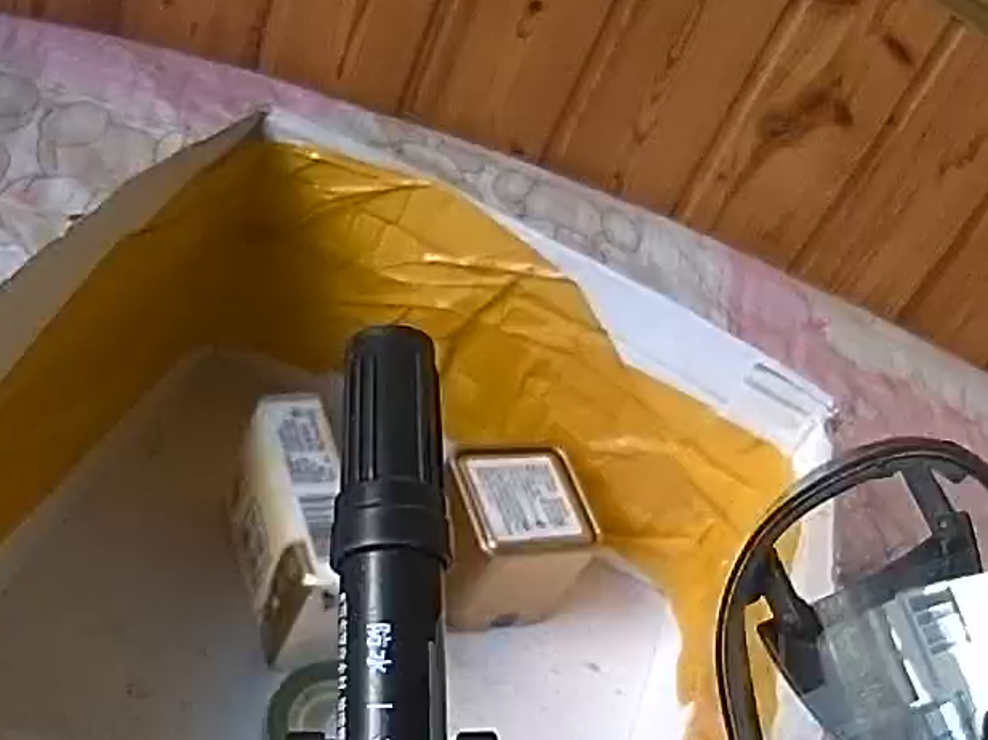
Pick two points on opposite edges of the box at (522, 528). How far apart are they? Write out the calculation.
Actual size ≈ 6.2 cm
Opposite edges: (522, 447), (522, 622)
Apparent size = 622 − 447 = 175 px
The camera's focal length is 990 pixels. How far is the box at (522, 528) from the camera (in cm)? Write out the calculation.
Distance from the camera = focal length × actual size / apparent size = 990 × 6.2 / 175 = 35.1 cm
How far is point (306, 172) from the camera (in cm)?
32.5
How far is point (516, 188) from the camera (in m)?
0.55
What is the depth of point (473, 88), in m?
0.54
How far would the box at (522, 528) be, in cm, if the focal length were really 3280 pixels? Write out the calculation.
Distance from the camera = focal length × actual size / apparent size = 3280 × 6.2 / 175 = 116.2 cm
